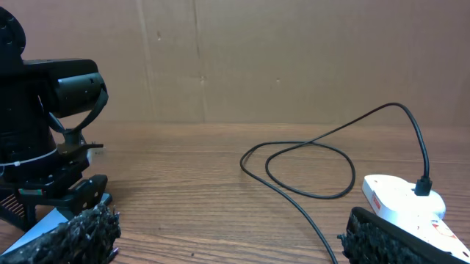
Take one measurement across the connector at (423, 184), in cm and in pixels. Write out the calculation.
Actual span ≈ 2.3 cm
Edges: (421, 195), (426, 177)
Span in pixels = sqrt((426 - 421)^2 + (195 - 177)^2) = 19 px
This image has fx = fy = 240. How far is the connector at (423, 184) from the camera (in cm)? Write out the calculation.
Distance = focal length * actual span / span in pixels = 240 * 2.3 / 19 = 29.1 cm
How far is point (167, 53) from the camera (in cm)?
58.6
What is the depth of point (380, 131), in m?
0.55
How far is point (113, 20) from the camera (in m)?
0.57
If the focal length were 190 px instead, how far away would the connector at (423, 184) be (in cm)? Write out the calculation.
Distance = focal length * actual span / span in pixels = 190 * 2.3 / 19 = 23.0 cm
